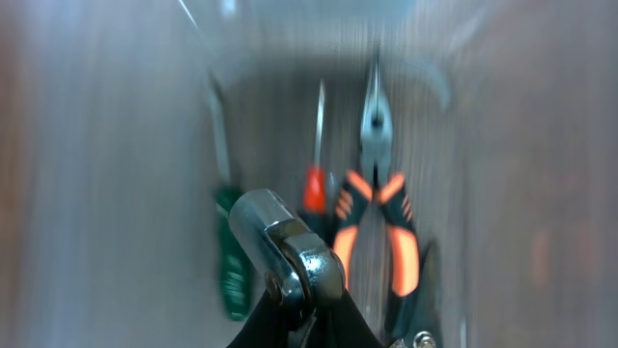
Let me know the depth of pixel 395,320. 18.5 centimeters.
what is distance of pixel 22,71 to the camera 19.2 centimeters.
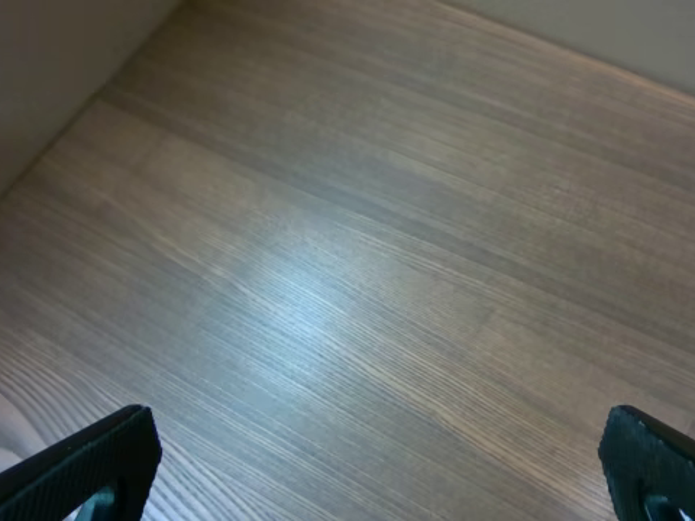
Let me know the depth of pixel 559,112. 43.4 centimeters.
what is distance of pixel 391,122 to the camera 46.0 centimeters.
